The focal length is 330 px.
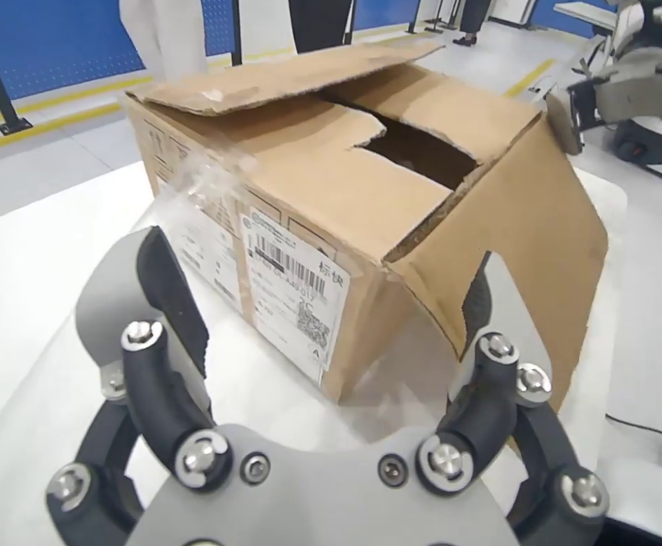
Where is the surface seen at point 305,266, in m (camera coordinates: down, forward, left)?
(-0.004, 0.188, 0.014)

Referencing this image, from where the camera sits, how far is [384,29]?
3589 mm

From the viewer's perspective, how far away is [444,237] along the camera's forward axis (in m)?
0.17

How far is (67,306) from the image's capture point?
11.54 inches

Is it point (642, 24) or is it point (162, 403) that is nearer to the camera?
point (162, 403)

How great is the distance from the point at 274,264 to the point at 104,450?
14.3 cm

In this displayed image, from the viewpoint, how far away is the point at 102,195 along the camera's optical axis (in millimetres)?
389

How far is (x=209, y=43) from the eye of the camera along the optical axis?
6.584 ft

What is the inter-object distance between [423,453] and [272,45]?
303.6 cm

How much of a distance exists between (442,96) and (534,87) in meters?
3.57

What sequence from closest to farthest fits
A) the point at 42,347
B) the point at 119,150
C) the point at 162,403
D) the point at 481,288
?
the point at 162,403 → the point at 481,288 → the point at 42,347 → the point at 119,150

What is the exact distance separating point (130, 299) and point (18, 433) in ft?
0.82

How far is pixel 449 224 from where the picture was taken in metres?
0.18

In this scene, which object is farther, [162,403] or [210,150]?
[210,150]

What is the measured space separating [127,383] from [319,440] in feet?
0.68

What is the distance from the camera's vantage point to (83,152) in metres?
1.42

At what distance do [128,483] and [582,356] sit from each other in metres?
0.38

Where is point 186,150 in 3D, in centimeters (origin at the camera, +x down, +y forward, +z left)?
(-8.0, 20.6, 9.6)

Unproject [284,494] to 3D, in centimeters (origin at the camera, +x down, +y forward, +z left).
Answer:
(3.7, 5.7, 0.8)

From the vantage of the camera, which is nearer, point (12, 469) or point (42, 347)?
point (12, 469)

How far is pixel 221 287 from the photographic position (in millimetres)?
296

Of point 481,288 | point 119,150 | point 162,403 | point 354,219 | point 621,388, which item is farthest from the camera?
point 119,150

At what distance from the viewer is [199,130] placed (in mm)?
204
